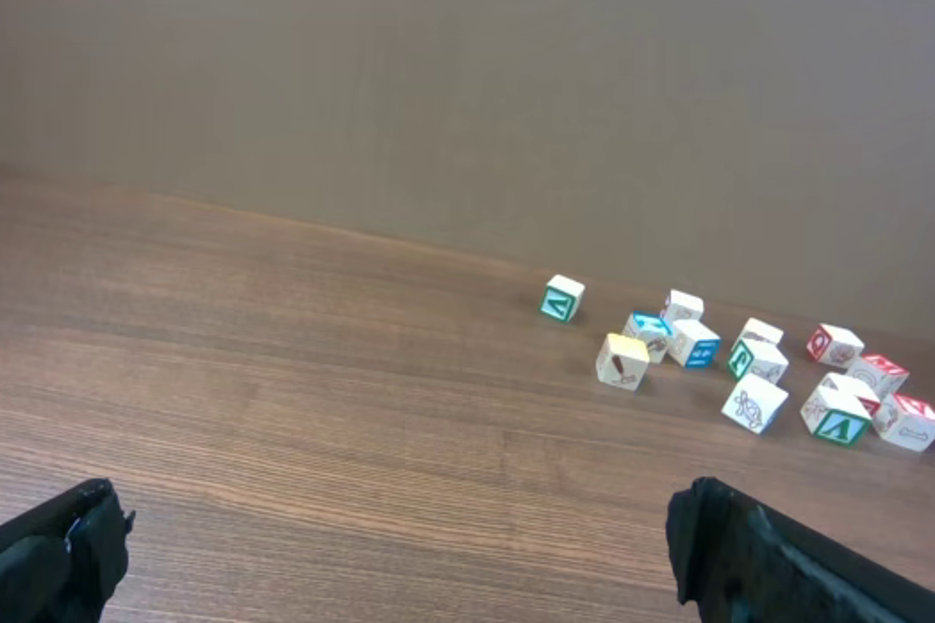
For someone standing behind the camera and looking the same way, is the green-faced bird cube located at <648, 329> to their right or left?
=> Right.
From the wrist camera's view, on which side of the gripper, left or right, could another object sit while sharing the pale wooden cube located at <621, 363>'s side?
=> Right.
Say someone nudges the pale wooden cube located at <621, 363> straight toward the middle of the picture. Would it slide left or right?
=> Left.
